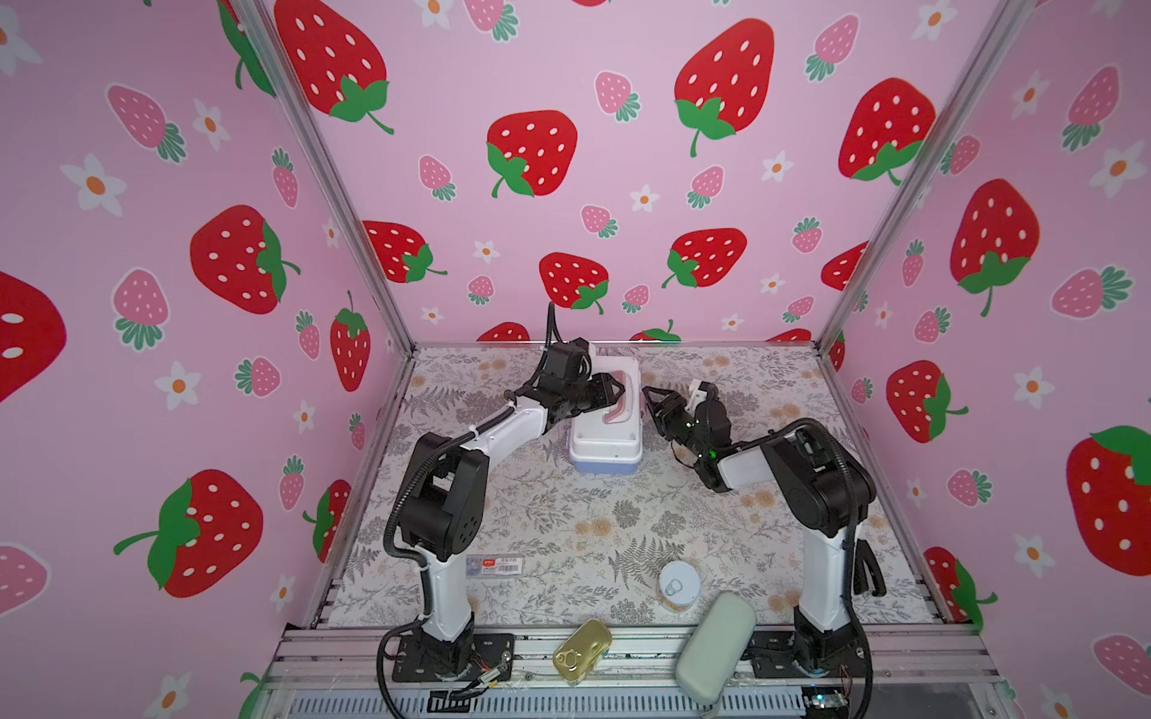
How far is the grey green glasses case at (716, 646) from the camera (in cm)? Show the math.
Opposite edges: (690, 634), (741, 659)
Real size ≈ 9.1 cm
Size in the image = √((741 - 690)² + (659 - 634)²) = 57 px
Focal length ≈ 440 px
Distance = focal length × real size / size in the image = 440 × 9.1 / 57 = 70.2 cm
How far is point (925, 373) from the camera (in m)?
0.893
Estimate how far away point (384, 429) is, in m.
1.114
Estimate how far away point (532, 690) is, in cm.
72.9
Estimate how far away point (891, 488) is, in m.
1.011
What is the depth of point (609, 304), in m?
1.185
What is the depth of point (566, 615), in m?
0.808
